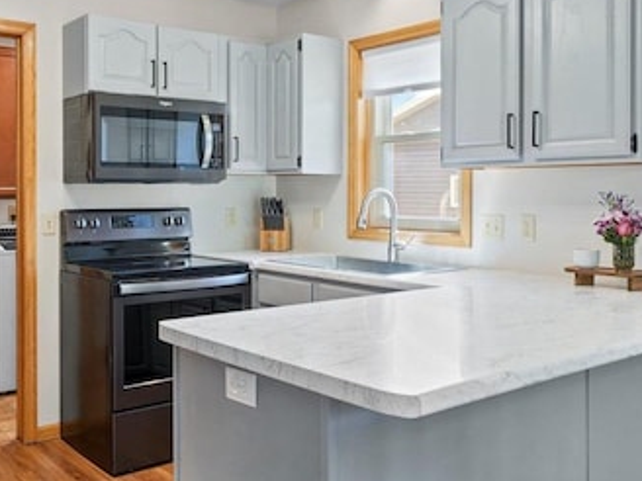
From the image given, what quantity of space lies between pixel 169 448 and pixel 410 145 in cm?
189

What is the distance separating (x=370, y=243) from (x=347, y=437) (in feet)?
7.97

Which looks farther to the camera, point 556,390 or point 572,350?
point 556,390

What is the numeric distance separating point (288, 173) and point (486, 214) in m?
1.10

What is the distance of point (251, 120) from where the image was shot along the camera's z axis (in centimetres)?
395

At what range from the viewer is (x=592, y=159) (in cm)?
255

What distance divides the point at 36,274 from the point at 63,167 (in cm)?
55

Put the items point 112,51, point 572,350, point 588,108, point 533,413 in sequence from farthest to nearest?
point 112,51 > point 588,108 > point 533,413 > point 572,350

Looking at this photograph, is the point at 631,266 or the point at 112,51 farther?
the point at 112,51

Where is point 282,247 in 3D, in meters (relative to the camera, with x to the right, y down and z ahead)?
(-0.23, 0.04, 4.17)

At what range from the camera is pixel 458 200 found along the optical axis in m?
3.47

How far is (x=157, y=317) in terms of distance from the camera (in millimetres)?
3254

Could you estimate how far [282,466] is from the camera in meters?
1.54

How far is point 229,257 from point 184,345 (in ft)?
6.97

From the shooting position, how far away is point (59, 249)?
348 cm

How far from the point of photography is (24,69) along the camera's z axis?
333 centimetres

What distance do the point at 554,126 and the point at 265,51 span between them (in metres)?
1.88

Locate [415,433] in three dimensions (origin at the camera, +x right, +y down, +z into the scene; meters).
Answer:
(0.20, 0.41, 1.61)

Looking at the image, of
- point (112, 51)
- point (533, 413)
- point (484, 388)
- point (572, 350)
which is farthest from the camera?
point (112, 51)

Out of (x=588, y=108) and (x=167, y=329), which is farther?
(x=588, y=108)

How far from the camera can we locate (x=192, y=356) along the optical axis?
1.78 meters

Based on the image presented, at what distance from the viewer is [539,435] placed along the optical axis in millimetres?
1940

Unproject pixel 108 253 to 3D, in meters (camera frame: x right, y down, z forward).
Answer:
(-1.08, 0.07, 3.59)
